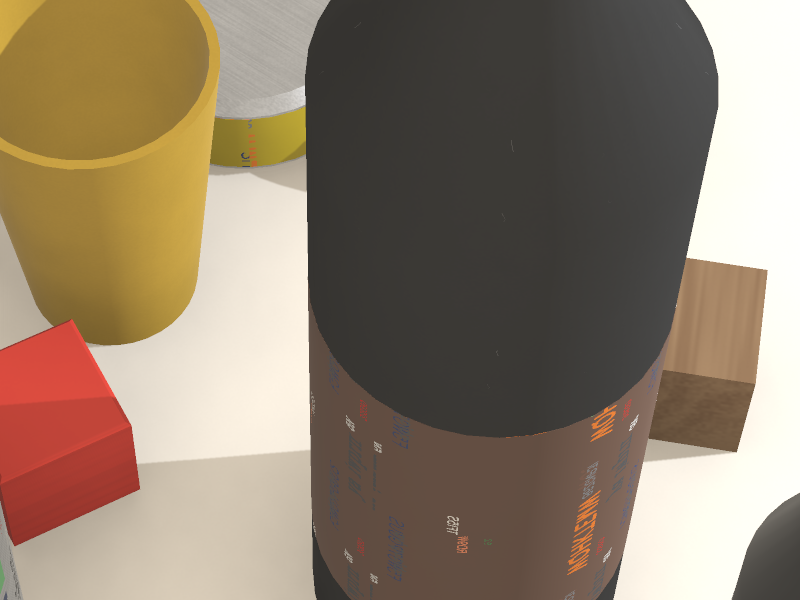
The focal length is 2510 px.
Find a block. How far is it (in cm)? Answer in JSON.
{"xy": [711, 356], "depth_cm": 72.3}
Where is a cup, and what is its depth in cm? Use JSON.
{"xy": [98, 104], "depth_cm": 75.4}
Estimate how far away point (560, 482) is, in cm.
60.0
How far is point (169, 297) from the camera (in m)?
0.756
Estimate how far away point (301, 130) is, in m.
0.790
